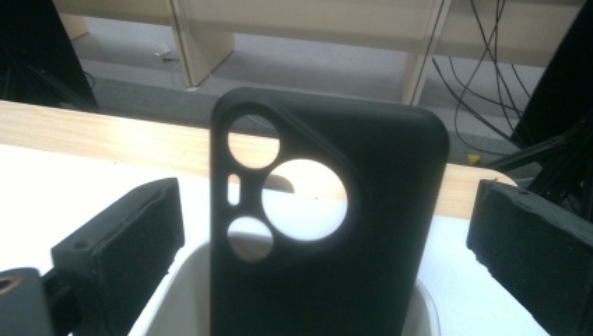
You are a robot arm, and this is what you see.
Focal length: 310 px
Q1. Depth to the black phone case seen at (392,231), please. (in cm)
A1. 10.0 cm from the camera.

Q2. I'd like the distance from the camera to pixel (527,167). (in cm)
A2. Its depth is about 117.7 cm.

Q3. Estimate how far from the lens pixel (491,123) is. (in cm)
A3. Somewhere near 149.5 cm.

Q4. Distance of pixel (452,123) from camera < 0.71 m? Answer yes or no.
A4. No

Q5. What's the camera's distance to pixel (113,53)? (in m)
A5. Maybe 2.042 m.

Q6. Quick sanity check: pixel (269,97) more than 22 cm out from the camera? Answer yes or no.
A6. No

